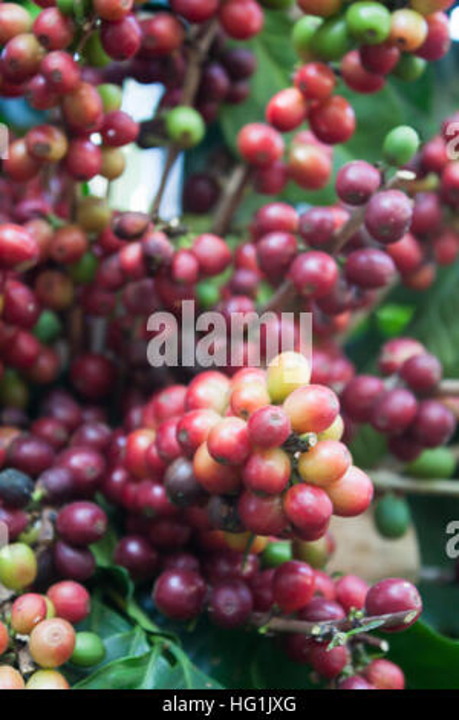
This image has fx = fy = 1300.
Operator: Planning a pinch grasp: is the cluster of coffee cherries @ x=237, y=463 narrower than the 10 centimetres finger gap? Answer yes or no.
Robot: yes
Operator: How much distance lies between the cluster of coffee cherries @ x=237, y=463 and the coffee cherry @ x=393, y=601, point to point (cm)? A rough figure will do. Don't use digits.
Robot: six centimetres
